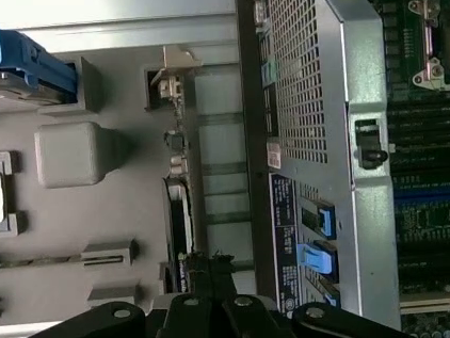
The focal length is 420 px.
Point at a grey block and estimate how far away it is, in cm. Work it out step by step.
Pixel: (78, 153)
Edge pixels: (77, 123), (83, 185)
Size in the image = sqrt((83 - 77)^2 + (185 - 123)^2) = 62 px
Real size ≈ 2.8 cm
Distance from the camera = focal length * real size / size in the image = 420 * 2.8 / 62 = 19.0 cm
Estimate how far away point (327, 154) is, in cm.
19.2
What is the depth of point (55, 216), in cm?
32.7
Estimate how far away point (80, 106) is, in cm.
28.8
